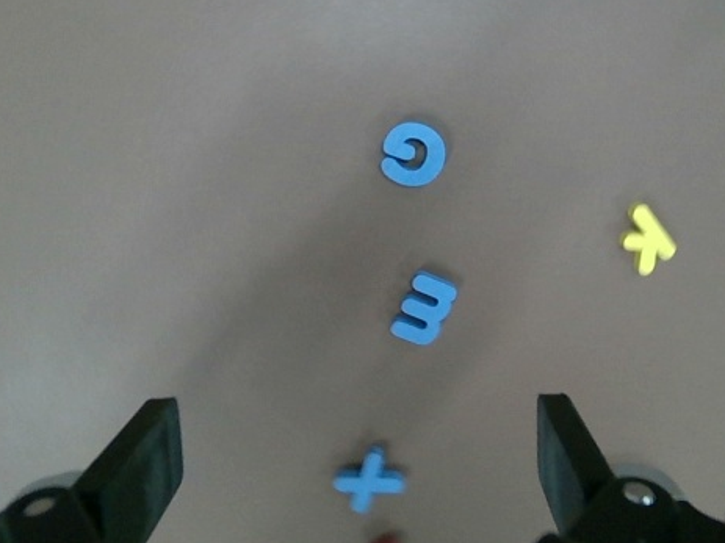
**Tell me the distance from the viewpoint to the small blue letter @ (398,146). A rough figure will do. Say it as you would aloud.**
twenty-nine centimetres

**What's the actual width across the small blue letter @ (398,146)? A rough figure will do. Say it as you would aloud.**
three centimetres

